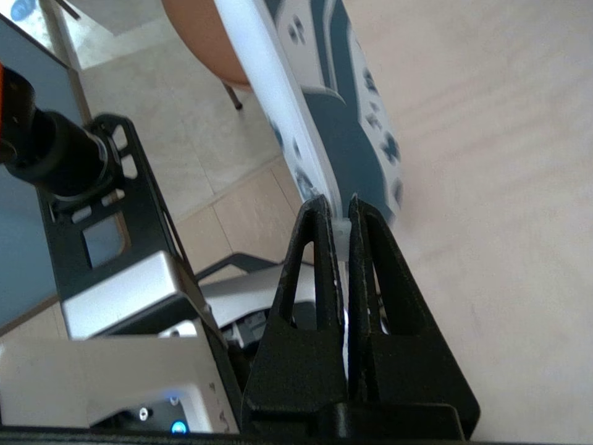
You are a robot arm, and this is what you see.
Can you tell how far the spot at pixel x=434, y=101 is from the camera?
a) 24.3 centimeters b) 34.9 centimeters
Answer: a)
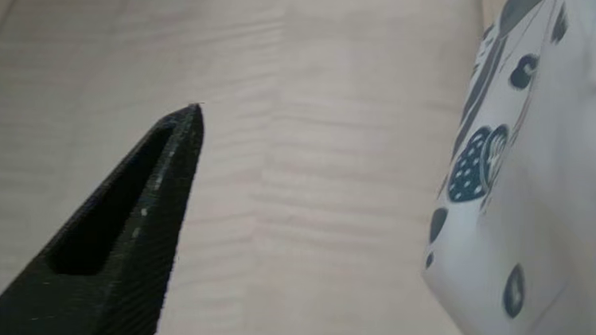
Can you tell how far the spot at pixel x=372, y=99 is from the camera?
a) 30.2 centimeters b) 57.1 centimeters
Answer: a)
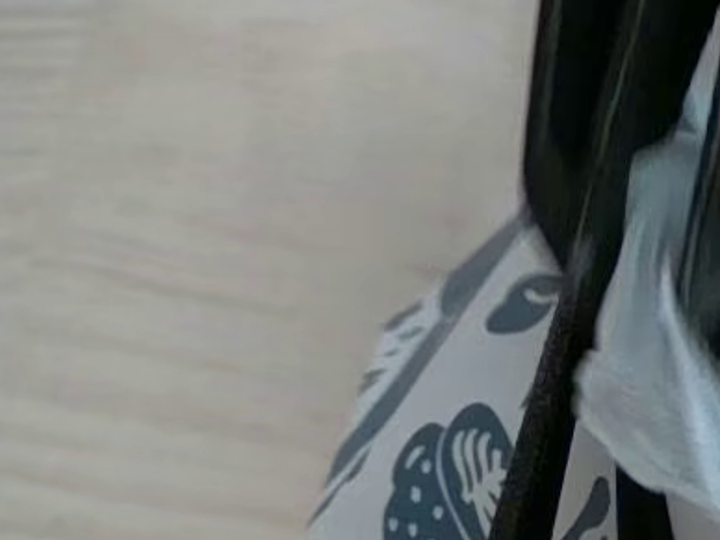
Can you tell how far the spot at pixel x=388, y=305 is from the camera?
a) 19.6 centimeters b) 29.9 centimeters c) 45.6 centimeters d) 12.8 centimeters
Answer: b)
